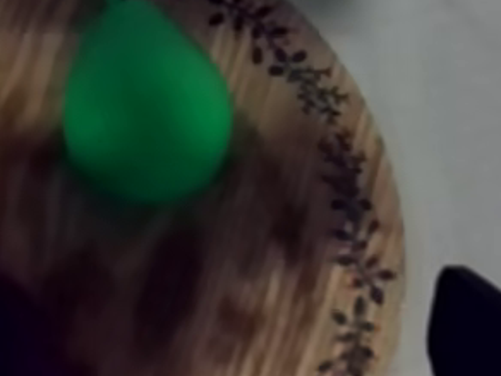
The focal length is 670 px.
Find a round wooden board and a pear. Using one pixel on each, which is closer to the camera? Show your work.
Round wooden board: at (227, 294), depth ≈ 27.4 cm
Pear: at (148, 110), depth ≈ 22.3 cm
Comparison: 22.3 < 27.4
Answer: pear
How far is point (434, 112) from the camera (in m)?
0.303
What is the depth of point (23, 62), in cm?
25.9
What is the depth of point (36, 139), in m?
0.260
